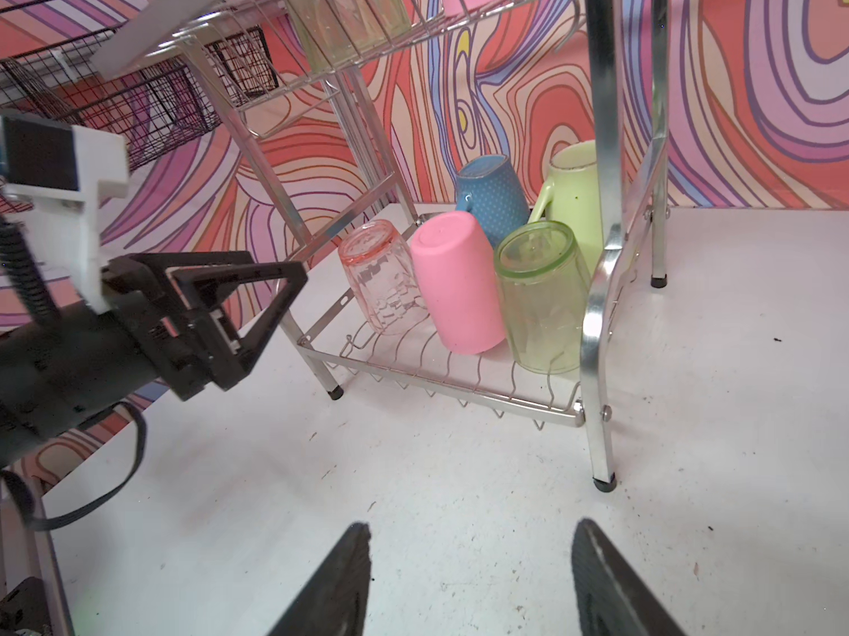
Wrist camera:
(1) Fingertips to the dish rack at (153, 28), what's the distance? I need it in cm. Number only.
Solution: 26.6
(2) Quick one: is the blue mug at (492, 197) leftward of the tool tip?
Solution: no
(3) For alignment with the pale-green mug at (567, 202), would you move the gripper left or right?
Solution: right
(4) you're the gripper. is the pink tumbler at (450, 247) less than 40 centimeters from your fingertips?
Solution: yes
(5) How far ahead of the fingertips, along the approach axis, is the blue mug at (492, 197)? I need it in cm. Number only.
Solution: 32.2
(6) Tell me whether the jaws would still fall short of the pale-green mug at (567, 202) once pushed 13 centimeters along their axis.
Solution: yes
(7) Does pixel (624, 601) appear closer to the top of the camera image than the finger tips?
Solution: no
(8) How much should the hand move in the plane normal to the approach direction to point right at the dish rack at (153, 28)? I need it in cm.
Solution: left 15.5, then up 12.8
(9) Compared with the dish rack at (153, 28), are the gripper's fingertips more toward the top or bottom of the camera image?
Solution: bottom
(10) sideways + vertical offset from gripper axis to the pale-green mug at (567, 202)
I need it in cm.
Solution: right 9.3, then up 2.9
